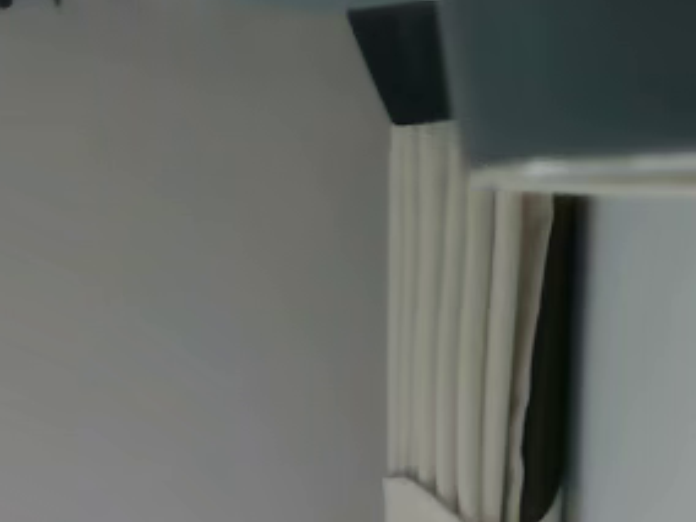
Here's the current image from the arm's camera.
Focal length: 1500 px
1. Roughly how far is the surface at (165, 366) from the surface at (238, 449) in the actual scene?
0.1 metres
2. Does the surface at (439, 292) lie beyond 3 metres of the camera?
no
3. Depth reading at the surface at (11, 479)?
1.3 metres
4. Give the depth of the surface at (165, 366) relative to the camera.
1.3 metres
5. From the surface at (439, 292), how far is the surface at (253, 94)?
0.3 metres
